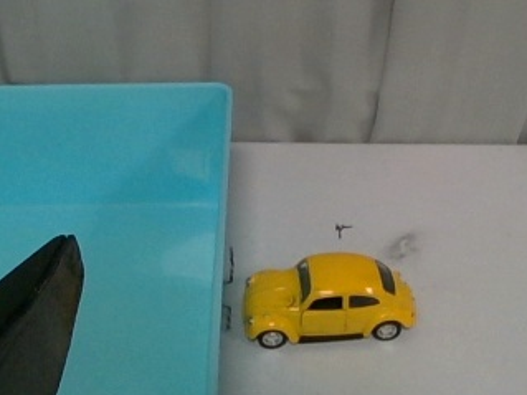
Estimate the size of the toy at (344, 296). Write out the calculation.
Actual size ≈ 10.1 cm
Edges: (245, 304), (412, 292)
Size in pixels = √((412 − 245)² + (304 − 292)²) = 167 px
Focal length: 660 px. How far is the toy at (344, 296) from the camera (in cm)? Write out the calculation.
Distance from the camera = focal length × actual size / size in pixels = 660 × 10.1 / 167 = 39.9 cm
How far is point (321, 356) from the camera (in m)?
0.391
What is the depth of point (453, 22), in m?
0.491
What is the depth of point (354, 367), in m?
0.385
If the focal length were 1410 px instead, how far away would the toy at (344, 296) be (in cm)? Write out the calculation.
Distance from the camera = focal length × actual size / size in pixels = 1410 × 10.1 / 167 = 85.3 cm
